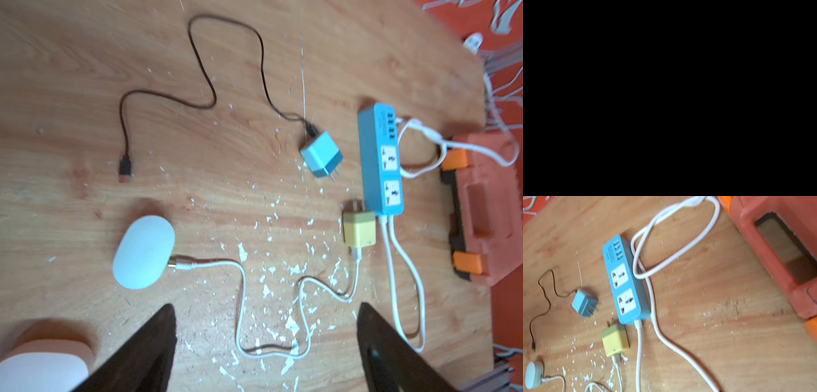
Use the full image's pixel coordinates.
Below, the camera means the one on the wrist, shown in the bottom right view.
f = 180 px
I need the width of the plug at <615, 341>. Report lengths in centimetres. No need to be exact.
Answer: About 5 centimetres.
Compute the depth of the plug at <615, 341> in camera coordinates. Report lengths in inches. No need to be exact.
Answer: Estimated at 13 inches.
